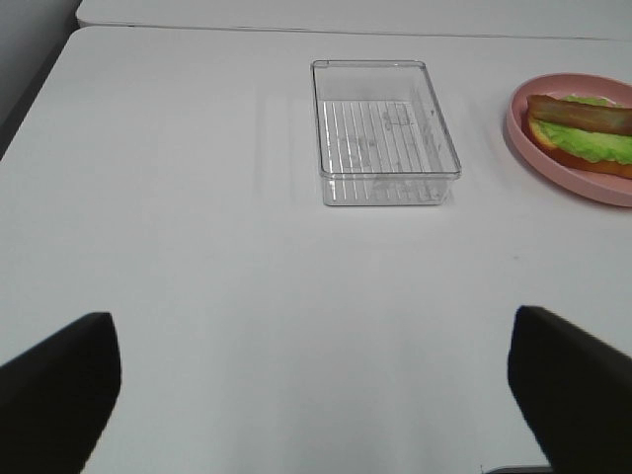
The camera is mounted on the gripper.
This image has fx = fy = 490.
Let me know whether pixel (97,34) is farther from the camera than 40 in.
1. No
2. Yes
1.
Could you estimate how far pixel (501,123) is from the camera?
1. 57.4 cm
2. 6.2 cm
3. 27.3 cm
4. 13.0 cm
1.
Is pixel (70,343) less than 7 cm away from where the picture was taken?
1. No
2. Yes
1.
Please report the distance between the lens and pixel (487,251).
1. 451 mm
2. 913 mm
1.
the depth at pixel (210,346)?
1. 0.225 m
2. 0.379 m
2.
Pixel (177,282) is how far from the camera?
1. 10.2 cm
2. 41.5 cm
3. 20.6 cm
2.
